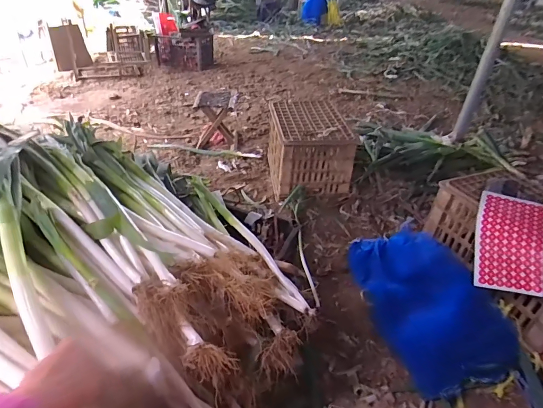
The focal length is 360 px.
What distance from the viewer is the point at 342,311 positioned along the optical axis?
3.925 ft

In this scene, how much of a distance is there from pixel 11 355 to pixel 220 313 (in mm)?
343

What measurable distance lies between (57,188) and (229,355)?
0.53 meters

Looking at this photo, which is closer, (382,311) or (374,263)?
(382,311)

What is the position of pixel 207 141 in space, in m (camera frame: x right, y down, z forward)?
(-0.376, -0.365, 2.073)

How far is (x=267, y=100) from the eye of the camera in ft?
8.73

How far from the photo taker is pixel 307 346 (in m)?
1.03

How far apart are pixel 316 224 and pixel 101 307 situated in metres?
1.06

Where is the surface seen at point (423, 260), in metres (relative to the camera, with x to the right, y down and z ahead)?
(0.478, 0.177, 1.191)

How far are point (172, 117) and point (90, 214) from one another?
179.5cm

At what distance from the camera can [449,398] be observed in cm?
100.0

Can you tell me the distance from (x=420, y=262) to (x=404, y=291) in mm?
106

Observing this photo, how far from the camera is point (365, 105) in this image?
2.73 metres

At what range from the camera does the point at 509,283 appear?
42.43 inches

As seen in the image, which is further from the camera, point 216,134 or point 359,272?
point 216,134

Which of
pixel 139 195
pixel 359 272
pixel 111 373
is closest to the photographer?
pixel 111 373

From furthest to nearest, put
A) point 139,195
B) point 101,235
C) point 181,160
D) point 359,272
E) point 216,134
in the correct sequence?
point 216,134 → point 181,160 → point 359,272 → point 139,195 → point 101,235

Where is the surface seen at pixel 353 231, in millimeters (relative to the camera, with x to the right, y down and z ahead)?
(334, 110, 1530)

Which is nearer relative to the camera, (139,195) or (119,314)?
(119,314)

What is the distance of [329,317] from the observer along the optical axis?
116.5cm

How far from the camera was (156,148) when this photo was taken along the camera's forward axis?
2052 millimetres

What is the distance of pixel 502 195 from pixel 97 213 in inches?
46.42

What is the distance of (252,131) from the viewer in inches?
89.11
